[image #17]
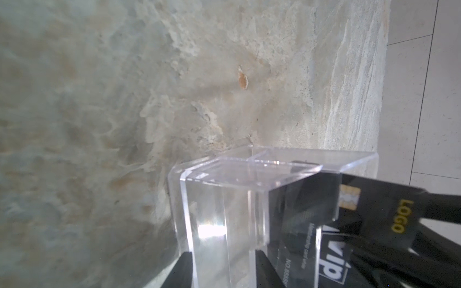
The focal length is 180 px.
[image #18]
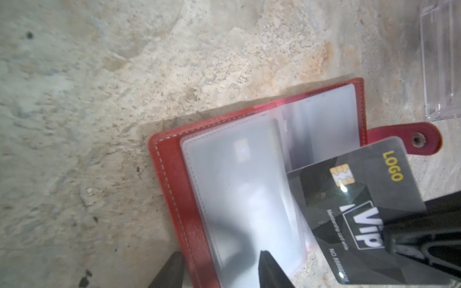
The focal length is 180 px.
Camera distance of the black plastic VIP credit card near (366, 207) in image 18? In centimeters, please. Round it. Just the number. 10
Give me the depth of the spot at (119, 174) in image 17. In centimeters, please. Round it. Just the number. 8
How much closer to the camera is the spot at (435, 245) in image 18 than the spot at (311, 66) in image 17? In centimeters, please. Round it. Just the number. 9
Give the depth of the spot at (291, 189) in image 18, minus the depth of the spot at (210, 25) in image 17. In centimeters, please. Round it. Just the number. 2
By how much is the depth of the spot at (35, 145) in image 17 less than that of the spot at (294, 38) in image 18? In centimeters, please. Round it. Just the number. 7
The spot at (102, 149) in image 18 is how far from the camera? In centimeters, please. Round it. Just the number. 8
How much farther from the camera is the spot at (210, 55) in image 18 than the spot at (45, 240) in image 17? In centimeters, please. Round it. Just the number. 4
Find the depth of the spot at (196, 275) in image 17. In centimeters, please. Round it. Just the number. 10
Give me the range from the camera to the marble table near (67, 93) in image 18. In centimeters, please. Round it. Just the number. 7
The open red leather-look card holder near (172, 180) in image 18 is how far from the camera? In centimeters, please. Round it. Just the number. 9
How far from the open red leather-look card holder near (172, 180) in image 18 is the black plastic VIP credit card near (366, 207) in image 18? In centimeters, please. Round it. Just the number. 10
